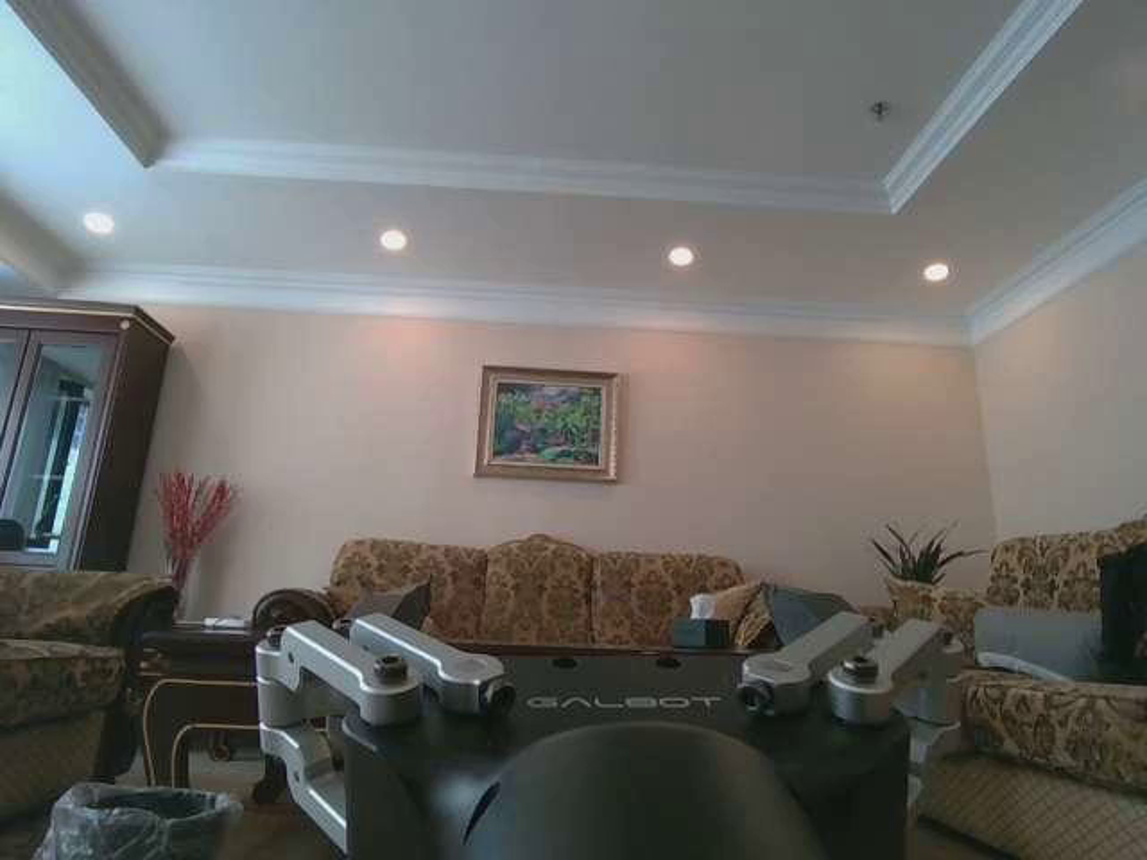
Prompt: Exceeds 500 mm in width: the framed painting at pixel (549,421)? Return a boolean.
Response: True

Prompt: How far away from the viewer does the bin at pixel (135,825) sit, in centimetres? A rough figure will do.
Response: Around 99 cm.

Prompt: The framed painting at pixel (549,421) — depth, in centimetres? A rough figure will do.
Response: I'd say 398 cm.

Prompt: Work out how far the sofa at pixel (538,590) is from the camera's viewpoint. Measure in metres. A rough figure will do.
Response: 3.43 m.

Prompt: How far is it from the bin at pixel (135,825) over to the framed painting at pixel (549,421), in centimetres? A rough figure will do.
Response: Close to 310 cm.

